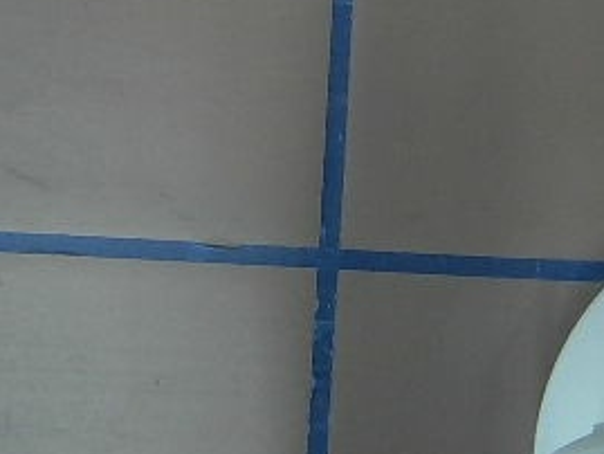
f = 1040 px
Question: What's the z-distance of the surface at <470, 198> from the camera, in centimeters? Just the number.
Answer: 50.2

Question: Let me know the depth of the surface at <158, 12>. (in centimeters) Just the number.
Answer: 47.9

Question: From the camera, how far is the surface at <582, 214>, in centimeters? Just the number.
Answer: 50.7

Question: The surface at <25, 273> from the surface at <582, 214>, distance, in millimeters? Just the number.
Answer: 266

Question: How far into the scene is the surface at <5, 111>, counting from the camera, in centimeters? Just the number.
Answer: 48.2

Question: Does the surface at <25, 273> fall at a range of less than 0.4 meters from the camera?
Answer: no

